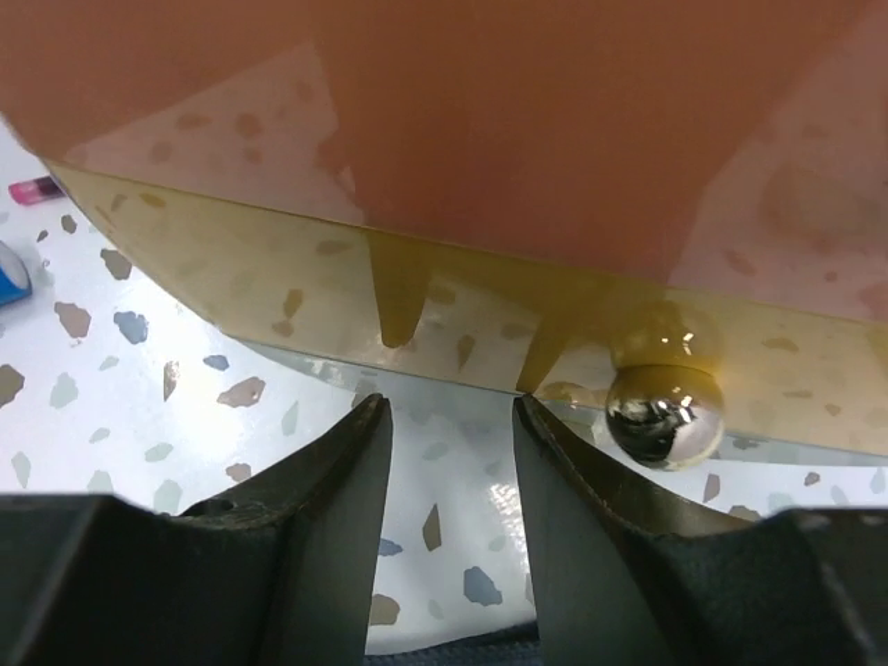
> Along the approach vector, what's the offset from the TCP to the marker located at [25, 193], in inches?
5.2in
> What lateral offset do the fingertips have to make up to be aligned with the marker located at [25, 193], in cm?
Left 19.8cm
